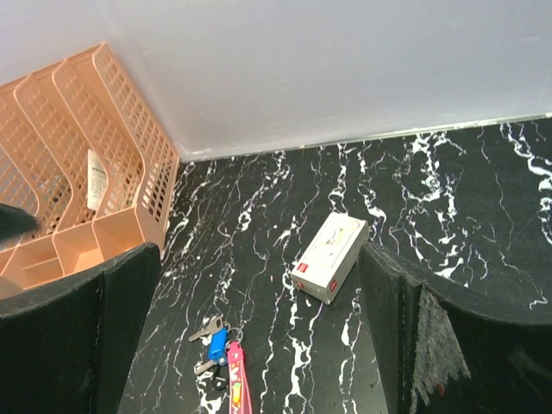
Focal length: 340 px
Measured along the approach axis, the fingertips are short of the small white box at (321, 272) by 12.6cm.
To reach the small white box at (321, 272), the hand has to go right.
